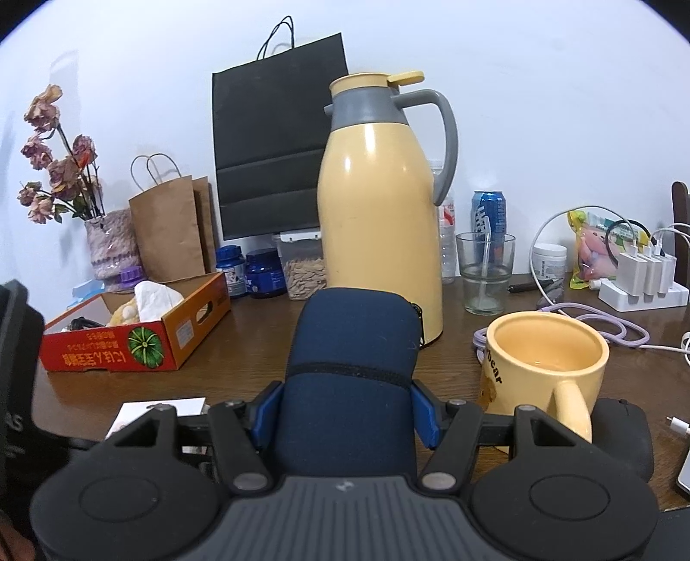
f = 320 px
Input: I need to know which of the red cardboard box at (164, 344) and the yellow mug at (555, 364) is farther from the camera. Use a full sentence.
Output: Comparing how far the red cardboard box at (164, 344) and the yellow mug at (555, 364) are from the camera, the farther is the red cardboard box.
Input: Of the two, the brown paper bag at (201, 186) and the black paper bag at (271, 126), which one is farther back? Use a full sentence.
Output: Comparing the brown paper bag at (201, 186) with the black paper bag at (271, 126), the object at greater depth is the brown paper bag.
